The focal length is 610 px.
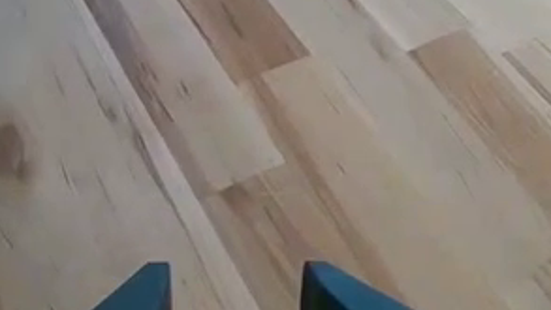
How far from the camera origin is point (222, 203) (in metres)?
0.258

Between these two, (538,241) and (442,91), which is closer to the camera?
(538,241)

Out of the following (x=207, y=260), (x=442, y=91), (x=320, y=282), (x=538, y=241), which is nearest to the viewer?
(x=320, y=282)

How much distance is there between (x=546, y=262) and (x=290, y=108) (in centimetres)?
12.5

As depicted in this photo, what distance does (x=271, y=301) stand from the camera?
0.776ft

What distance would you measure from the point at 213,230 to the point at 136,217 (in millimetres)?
32

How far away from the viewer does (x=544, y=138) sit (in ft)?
0.991

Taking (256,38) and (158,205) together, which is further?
(256,38)

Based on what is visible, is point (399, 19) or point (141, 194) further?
point (399, 19)

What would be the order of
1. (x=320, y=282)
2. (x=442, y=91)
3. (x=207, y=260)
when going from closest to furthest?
(x=320, y=282) → (x=207, y=260) → (x=442, y=91)

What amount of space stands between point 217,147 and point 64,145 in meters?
0.068

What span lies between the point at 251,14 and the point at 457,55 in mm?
106

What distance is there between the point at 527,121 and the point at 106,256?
0.205 metres

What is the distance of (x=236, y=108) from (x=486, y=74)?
0.127 m

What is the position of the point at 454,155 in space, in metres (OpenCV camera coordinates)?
(0.078, 0.000, 0.289)

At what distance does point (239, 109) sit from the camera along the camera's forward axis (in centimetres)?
28.7

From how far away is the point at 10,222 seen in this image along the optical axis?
237mm

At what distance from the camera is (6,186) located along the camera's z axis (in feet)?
0.807

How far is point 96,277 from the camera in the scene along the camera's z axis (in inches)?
9.08

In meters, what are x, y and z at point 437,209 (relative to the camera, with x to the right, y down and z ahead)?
(0.067, 0.024, 0.271)

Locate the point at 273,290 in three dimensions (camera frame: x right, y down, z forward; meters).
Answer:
(-0.002, 0.053, 0.239)

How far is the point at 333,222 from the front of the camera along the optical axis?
10.25 inches

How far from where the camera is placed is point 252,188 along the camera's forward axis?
0.264 metres
